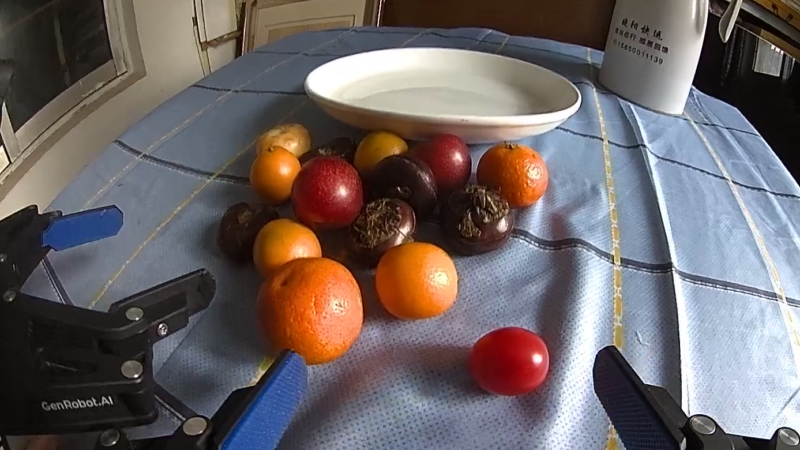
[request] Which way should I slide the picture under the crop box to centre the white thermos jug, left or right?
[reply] left
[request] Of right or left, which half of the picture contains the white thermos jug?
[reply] right
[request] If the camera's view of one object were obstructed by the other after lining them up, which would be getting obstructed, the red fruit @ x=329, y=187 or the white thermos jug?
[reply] the white thermos jug
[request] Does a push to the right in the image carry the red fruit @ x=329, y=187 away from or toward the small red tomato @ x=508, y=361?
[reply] toward
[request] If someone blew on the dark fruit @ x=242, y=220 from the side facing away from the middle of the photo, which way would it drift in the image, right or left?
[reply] right
